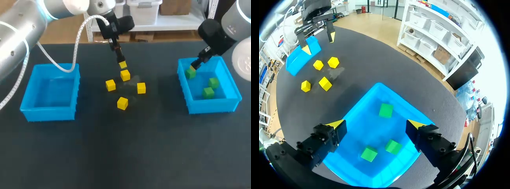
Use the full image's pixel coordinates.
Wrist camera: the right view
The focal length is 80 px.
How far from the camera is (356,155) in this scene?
0.557 feet

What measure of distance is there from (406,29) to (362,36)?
1193 millimetres

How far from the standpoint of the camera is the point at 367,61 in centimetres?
29.4

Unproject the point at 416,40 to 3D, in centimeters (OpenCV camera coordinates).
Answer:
(60.7, -83.7, 108.5)

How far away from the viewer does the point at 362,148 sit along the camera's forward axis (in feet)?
0.589

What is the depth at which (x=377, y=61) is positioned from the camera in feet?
0.973

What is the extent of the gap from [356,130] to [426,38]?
1521 mm

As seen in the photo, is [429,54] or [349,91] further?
[429,54]

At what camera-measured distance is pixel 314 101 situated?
0.738 ft

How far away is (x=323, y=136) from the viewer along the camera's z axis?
0.171ft

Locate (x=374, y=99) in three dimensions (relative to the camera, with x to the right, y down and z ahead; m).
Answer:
(-0.014, 0.021, 0.229)

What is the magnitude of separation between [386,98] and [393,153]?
13.4 cm

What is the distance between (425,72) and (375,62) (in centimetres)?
20.1

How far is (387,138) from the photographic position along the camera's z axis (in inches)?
7.59

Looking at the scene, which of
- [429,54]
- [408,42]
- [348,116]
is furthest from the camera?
[408,42]

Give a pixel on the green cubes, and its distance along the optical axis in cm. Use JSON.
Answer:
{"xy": [385, 110], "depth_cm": 19.6}

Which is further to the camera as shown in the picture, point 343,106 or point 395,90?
point 395,90

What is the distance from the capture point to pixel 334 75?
266mm
